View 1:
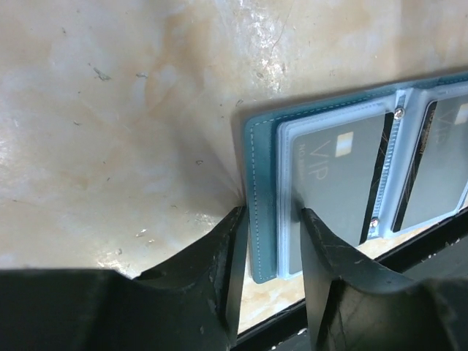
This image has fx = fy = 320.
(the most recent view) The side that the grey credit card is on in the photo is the right.
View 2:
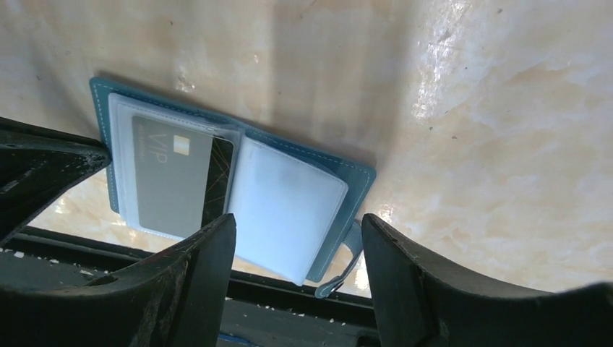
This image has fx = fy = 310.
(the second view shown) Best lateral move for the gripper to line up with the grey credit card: left.
